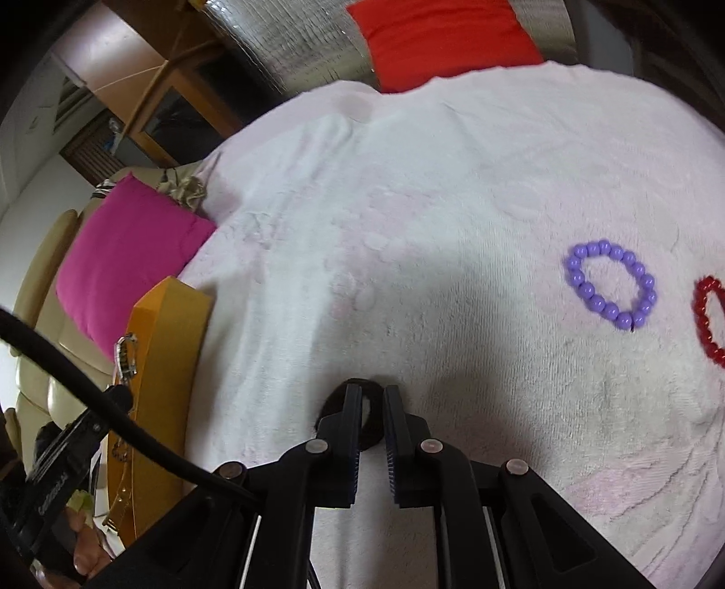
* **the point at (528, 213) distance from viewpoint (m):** 0.153
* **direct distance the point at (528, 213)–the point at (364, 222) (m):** 0.130
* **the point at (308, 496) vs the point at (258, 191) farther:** point at (258, 191)
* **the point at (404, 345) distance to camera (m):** 0.161
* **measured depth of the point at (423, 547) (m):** 0.103
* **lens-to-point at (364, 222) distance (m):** 0.224
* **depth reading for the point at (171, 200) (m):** 0.476
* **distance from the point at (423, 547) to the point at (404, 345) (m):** 0.116
